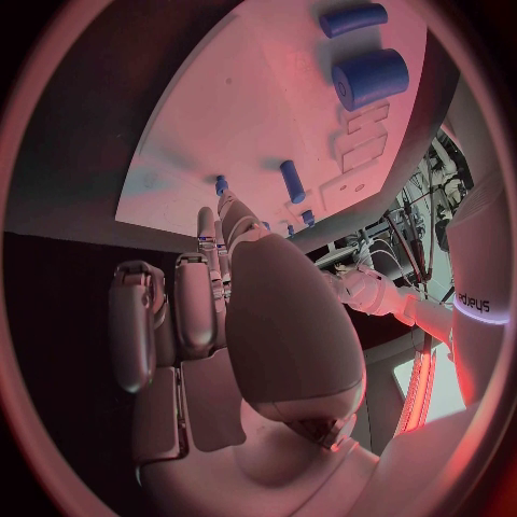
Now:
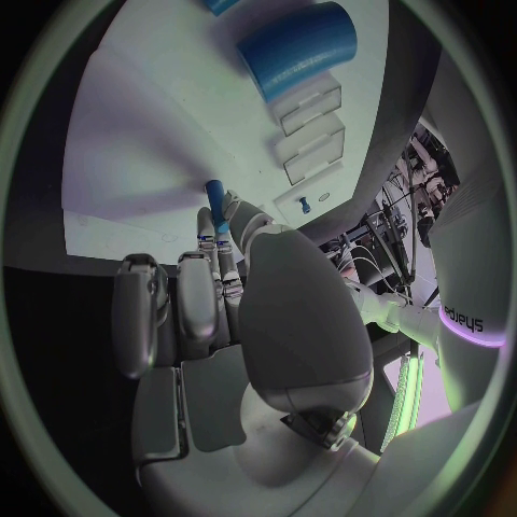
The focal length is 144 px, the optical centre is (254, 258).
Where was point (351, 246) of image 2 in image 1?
[370, 241]
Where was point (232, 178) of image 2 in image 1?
[300, 160]
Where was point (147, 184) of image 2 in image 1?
[228, 153]
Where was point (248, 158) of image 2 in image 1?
[314, 147]
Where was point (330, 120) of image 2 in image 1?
[378, 126]
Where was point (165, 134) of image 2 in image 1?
[262, 111]
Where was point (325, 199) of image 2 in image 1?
[360, 190]
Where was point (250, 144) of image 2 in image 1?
[318, 136]
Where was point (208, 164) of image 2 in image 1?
[284, 145]
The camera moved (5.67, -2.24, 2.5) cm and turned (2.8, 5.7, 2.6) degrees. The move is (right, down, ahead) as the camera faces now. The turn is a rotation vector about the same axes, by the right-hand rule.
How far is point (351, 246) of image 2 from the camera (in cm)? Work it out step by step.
Same point in image 1: (370, 241)
Lens distortion: too large to triangulate
Depth ≈ 127.0 cm
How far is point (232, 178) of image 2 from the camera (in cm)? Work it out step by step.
Same point in image 1: (300, 160)
Lens distortion: too large to triangulate
Depth ≈ 14.4 cm
